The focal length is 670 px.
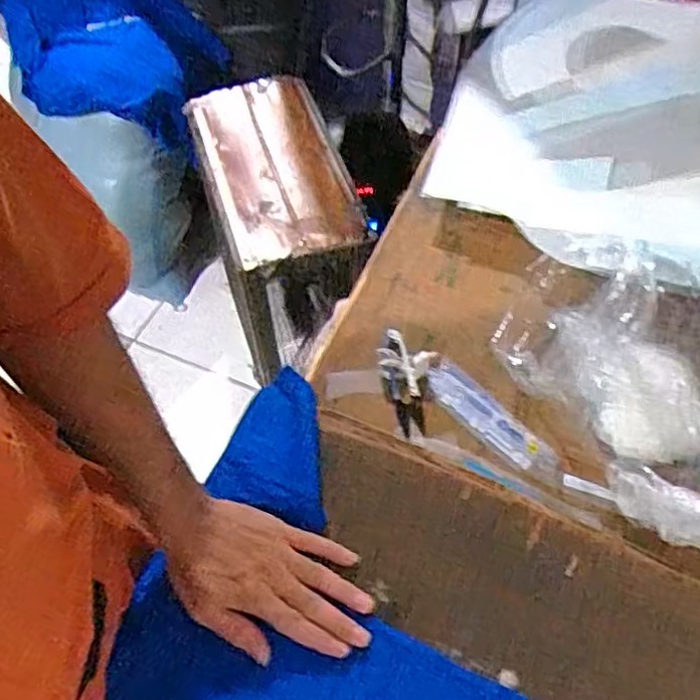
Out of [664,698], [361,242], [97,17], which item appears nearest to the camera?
[664,698]

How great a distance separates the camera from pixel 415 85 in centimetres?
202.9

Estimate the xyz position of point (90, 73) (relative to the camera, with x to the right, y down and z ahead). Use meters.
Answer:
(-0.539, -0.573, 1.400)

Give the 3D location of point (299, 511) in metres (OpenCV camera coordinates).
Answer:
(-0.045, 0.144, 0.602)

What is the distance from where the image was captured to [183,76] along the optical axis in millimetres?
1470

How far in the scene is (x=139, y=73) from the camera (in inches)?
56.91

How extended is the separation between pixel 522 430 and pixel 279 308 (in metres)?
0.77

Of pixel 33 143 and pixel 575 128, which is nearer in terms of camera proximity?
pixel 33 143

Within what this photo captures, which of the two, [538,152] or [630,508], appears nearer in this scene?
[630,508]

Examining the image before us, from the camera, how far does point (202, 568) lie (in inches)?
21.51

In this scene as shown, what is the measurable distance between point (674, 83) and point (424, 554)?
2.301 feet

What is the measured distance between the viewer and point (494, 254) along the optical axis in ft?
2.62

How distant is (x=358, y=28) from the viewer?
5.584 feet

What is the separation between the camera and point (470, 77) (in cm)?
88.2

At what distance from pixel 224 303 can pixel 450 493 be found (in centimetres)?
120.7

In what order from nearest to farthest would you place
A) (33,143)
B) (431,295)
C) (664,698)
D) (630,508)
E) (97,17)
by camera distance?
(33,143) → (664,698) → (630,508) → (431,295) → (97,17)

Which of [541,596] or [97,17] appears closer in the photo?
[541,596]

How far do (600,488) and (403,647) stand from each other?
0.25 m

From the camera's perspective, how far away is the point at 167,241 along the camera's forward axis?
166.7cm

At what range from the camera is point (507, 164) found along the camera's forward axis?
877mm

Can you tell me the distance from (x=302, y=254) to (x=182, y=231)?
0.63 m

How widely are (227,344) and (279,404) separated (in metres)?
1.12

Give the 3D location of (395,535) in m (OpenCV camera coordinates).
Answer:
(0.041, 0.164, 0.598)
